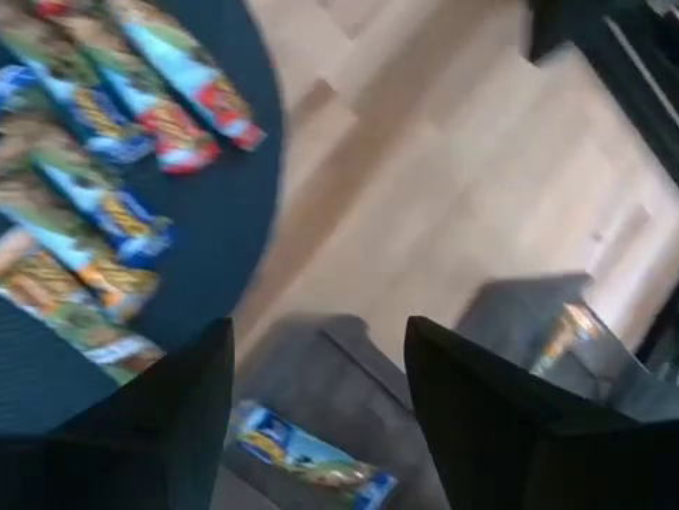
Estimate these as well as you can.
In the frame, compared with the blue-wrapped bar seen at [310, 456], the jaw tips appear higher.
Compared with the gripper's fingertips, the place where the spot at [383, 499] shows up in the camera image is lower.
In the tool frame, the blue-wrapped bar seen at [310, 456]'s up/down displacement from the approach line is 18.9 cm down.
